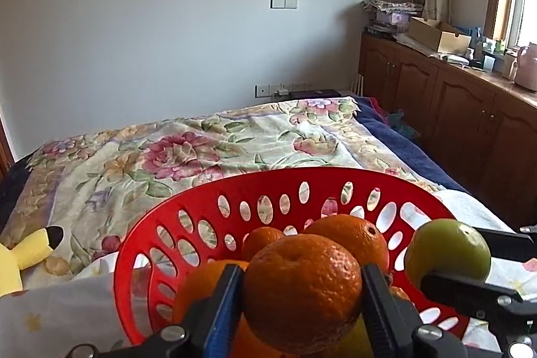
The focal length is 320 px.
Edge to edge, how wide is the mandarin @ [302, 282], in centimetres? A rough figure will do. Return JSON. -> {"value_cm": 4}
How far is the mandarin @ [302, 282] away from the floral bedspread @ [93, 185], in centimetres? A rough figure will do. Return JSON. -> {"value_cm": 98}
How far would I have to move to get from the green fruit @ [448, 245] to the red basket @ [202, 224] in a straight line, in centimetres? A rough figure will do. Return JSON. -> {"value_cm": 20}
